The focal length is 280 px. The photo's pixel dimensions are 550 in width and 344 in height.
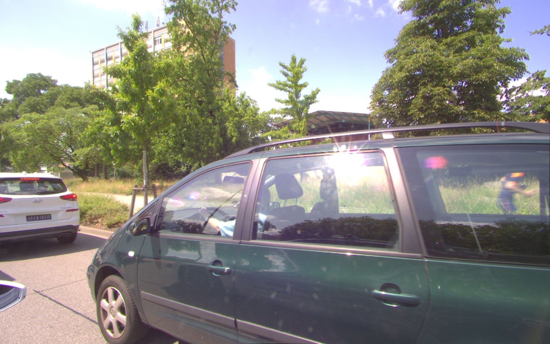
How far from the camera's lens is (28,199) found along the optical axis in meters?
5.59

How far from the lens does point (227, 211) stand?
337cm

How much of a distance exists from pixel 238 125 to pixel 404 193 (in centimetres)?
1897

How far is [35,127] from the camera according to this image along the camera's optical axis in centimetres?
2621

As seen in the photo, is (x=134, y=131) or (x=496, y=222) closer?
(x=496, y=222)

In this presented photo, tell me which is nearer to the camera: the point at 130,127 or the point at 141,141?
the point at 130,127

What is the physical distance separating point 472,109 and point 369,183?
1431 centimetres

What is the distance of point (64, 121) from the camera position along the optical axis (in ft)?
92.4

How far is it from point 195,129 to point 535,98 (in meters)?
20.9

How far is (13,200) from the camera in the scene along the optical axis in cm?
542

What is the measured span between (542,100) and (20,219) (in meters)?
23.5

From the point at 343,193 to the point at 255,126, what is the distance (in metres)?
17.8

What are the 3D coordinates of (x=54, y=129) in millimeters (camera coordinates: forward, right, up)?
(29129, -22900, 4734)

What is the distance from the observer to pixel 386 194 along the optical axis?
149cm

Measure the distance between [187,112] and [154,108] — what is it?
1662 millimetres

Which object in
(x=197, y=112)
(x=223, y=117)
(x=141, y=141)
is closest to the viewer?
(x=141, y=141)

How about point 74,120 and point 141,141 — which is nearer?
point 141,141

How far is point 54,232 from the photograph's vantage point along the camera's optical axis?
588cm

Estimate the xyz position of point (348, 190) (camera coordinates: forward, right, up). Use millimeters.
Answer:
(1573, 407, -71)

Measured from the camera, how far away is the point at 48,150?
29776 millimetres

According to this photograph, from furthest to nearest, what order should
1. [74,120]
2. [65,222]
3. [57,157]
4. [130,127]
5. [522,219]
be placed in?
[57,157], [74,120], [130,127], [65,222], [522,219]

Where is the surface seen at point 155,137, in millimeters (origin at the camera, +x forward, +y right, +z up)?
(9076, -3871, 1224)

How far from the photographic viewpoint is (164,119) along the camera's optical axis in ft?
28.6
